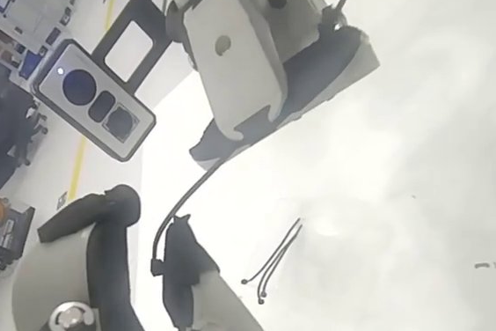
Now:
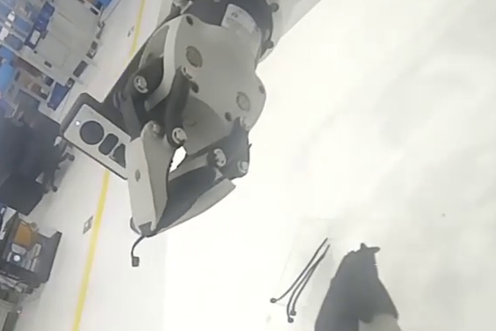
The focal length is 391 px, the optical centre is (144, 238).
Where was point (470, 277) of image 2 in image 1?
[442, 261]
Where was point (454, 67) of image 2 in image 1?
[435, 44]
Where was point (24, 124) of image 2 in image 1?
out of view
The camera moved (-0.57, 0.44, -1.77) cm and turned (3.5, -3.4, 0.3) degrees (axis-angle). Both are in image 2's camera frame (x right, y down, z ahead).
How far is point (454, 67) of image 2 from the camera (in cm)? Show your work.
Match in image 1: (435, 44)
Lens distortion: small
Without the rotation = (435, 44) rotated by (-3.5, 3.4, -0.3) degrees = (463, 63)
Parallax in x = 463 - 454 = 9 px, too small to triangulate
Depth by eye ≈ 37.7 cm
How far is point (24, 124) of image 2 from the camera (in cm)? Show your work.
Match in image 1: out of view, so can't triangulate
Depth by eye ≈ 442.1 cm
